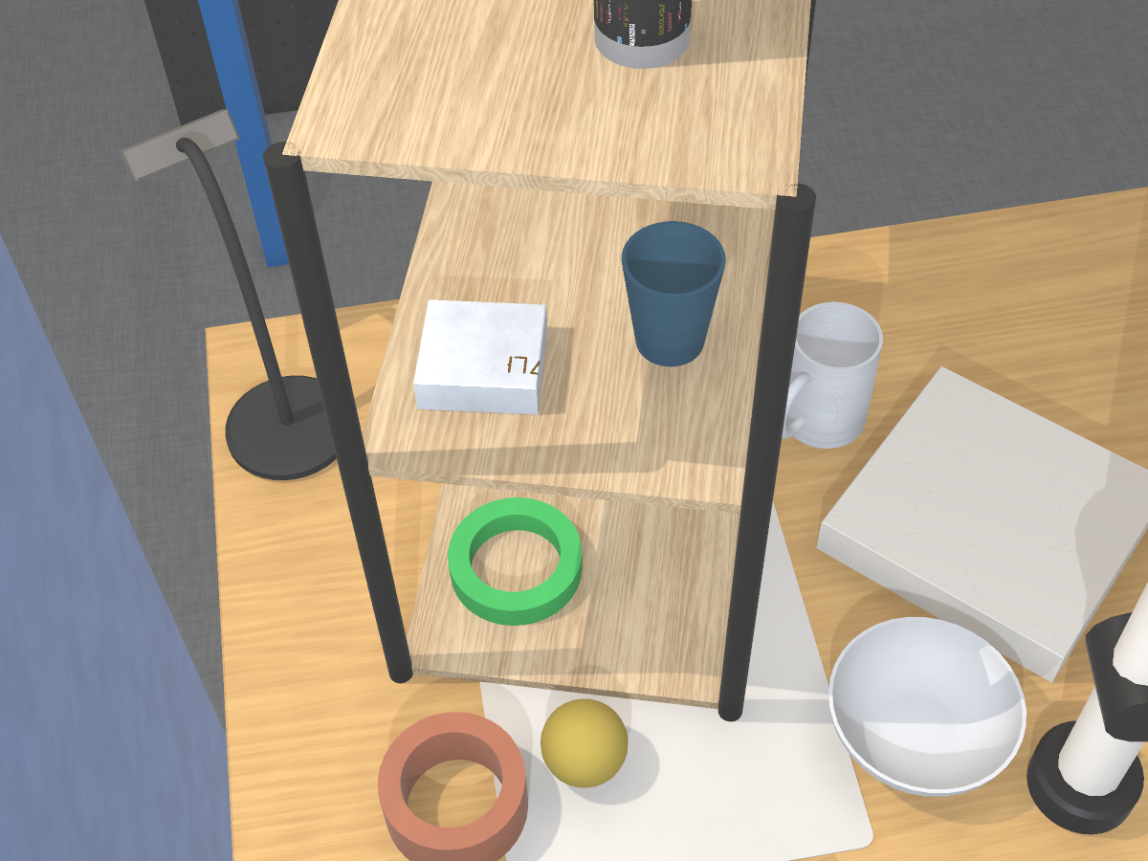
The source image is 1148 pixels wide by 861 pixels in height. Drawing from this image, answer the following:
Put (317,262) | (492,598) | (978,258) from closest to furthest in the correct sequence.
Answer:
1. (317,262)
2. (492,598)
3. (978,258)

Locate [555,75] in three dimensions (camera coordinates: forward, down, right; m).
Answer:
(0.838, -0.193, -0.010)

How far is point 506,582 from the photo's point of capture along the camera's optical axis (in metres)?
1.290

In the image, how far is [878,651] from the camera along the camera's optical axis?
1227 mm

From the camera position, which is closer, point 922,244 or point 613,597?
point 613,597

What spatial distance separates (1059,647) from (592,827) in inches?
15.39

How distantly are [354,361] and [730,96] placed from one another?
0.703m

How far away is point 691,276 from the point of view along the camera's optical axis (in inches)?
41.89

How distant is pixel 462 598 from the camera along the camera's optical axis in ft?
4.165

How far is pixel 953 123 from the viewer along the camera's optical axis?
3.022 m

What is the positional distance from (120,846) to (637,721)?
1.786ft

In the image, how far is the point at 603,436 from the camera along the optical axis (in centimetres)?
103.4

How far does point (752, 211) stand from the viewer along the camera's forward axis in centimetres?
115.9

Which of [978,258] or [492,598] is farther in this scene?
[978,258]

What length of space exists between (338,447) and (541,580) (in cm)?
34.2

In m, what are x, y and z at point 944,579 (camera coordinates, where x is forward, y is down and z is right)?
(1.248, 0.120, 0.300)

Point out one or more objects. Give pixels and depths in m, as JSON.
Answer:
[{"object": "cup", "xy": [672, 271], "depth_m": 1.066}, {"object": "mug", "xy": [829, 391], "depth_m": 1.317}]

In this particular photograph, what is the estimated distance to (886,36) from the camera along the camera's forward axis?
10.452ft
